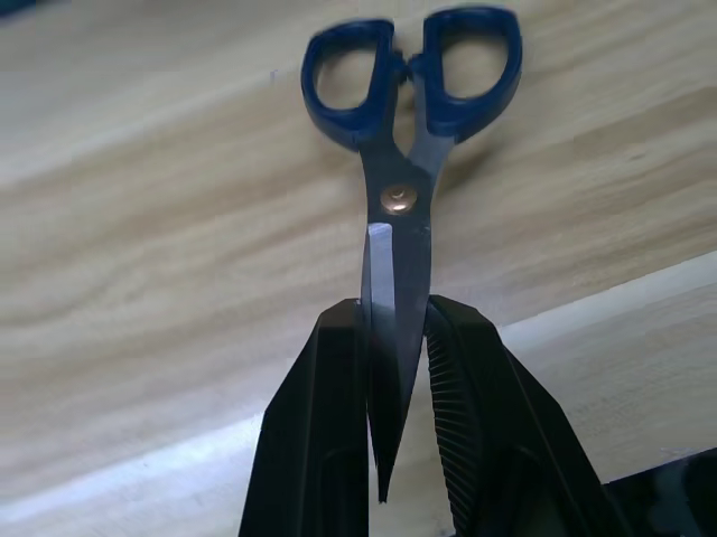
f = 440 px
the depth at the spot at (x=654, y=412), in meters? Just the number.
0.134
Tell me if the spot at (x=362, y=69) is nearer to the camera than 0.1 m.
nope
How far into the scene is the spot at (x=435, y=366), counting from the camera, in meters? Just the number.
0.091
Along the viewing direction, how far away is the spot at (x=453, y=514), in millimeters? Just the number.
77
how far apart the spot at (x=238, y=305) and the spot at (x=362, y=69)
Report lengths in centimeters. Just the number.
10.9
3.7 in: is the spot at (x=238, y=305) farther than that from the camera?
yep
